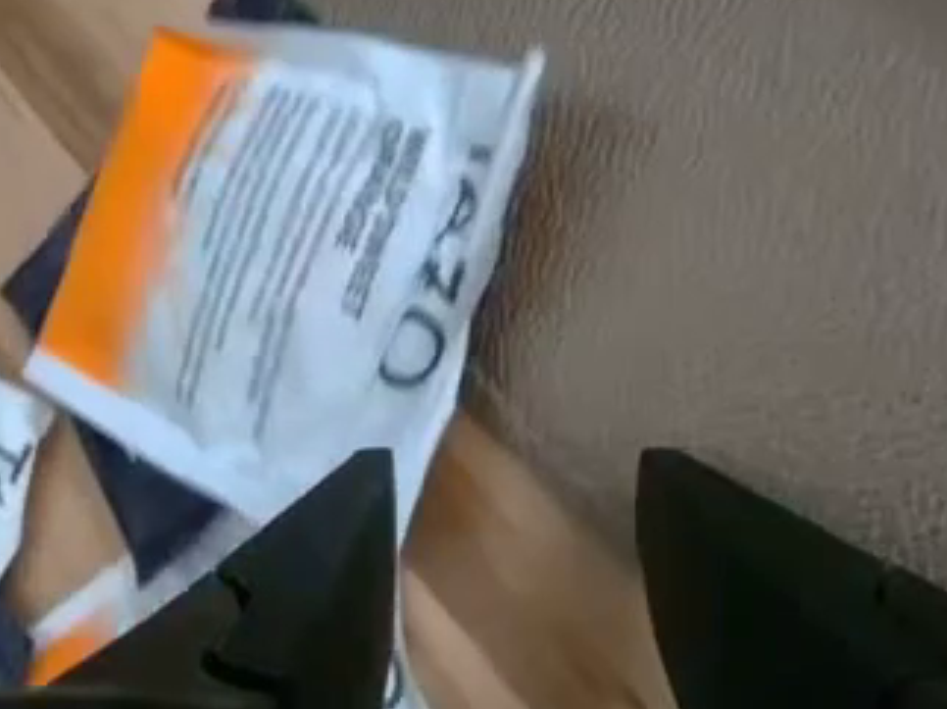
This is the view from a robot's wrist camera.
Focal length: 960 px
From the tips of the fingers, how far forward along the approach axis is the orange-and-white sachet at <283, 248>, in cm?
~3.0 cm.
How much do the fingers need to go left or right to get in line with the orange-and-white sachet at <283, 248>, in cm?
3.2 cm left.
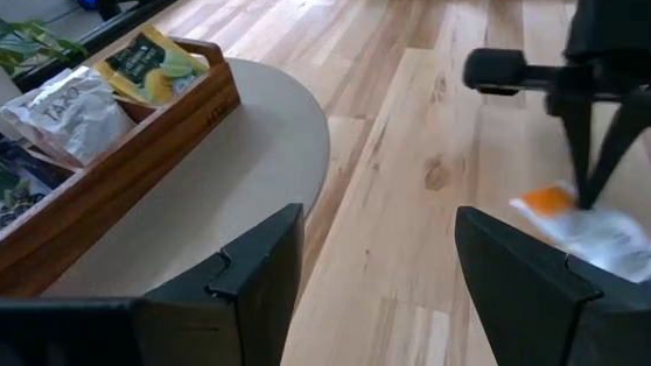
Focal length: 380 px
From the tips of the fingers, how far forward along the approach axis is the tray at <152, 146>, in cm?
~19.0 cm.
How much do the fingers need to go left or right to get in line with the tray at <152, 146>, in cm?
17.1 cm left.
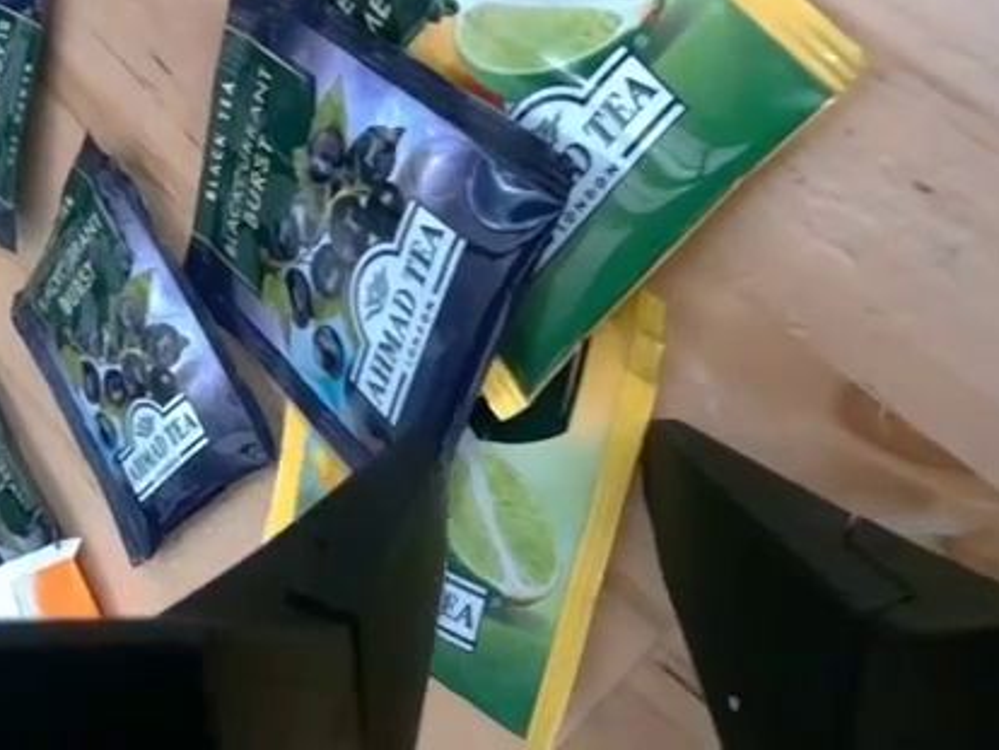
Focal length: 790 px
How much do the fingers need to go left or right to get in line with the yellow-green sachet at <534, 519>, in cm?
0.4 cm left.
